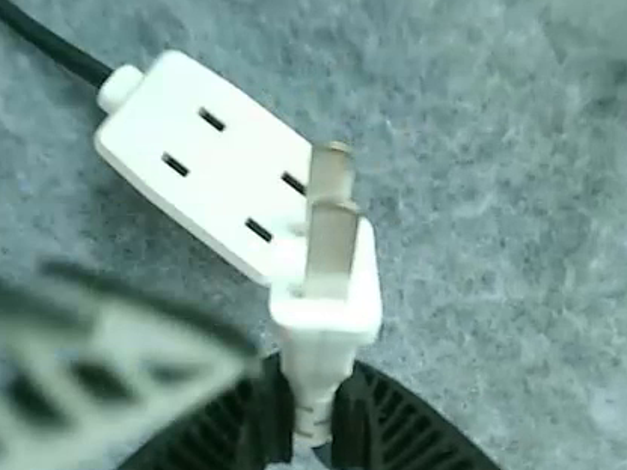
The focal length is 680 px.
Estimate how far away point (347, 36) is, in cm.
15.7
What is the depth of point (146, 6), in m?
0.154
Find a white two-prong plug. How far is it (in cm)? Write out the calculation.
Pixel: (326, 285)
Edge pixels: (270, 299), (378, 290)
Size in the image = √((378 - 270)² + (299 - 290)²) = 108 px
True size ≈ 1.7 cm
Depth = focal length × true size / size in the image = 680 × 1.7 / 108 = 10.7 cm
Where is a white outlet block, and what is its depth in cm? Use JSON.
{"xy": [201, 161], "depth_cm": 13.8}
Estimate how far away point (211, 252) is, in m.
0.157
